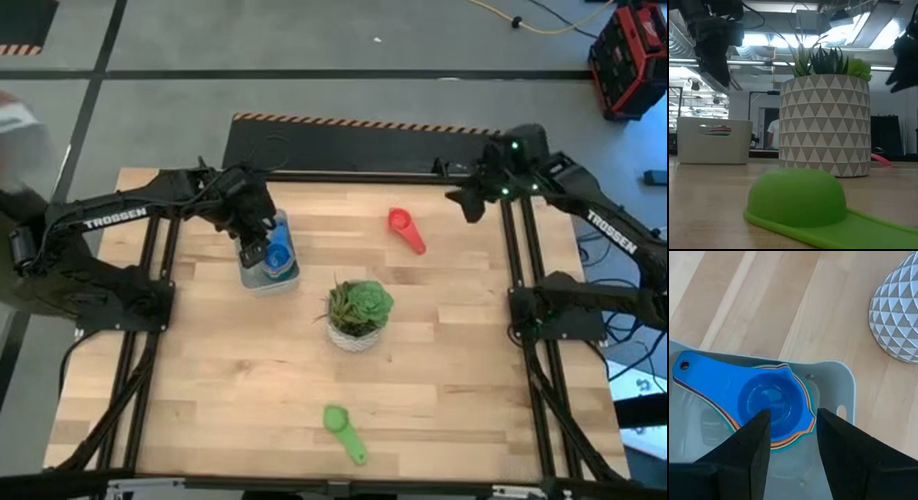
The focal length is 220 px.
1. The spot at pixel (763, 294) vs the spot at pixel (719, 391): is the first one nearer the camera? Answer yes or no.
no
2. How far would I have to move to get from the spot at pixel (726, 405) to the blue cup at (770, 396) in a straight line in inches?
1.7 inches
3. If I'm looking through this camera, how far away is the blue cup at (770, 396) in inches?
8.4 inches
